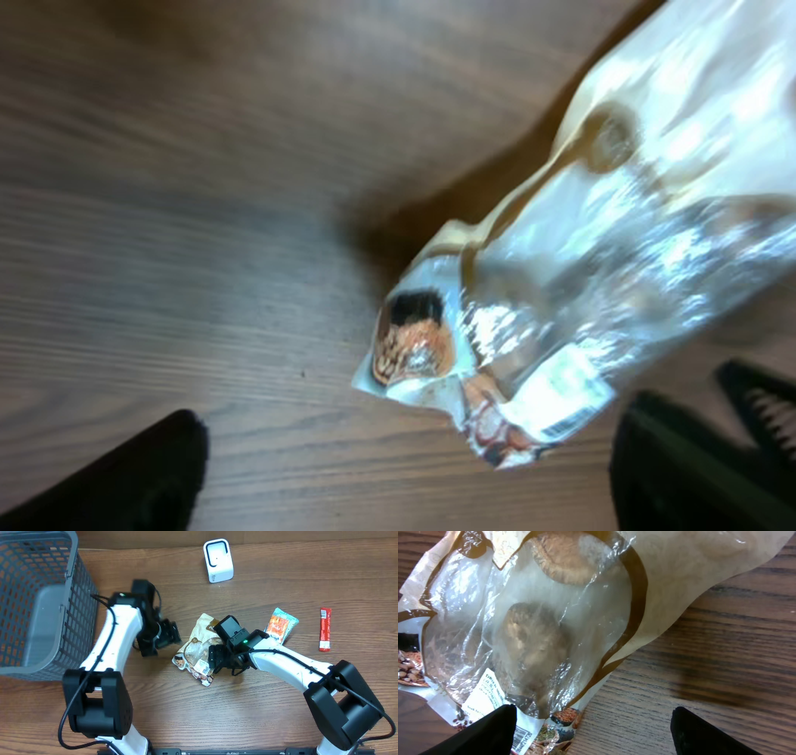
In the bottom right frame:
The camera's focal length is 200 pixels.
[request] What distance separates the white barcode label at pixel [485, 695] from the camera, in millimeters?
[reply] 119 mm
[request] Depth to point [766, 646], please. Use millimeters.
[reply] 88 mm
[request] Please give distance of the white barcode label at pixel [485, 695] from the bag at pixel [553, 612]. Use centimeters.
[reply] 6.8 cm
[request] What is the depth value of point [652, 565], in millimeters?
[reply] 88 mm
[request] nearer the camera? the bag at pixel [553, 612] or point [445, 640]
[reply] the bag at pixel [553, 612]
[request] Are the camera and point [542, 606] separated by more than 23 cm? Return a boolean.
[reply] false
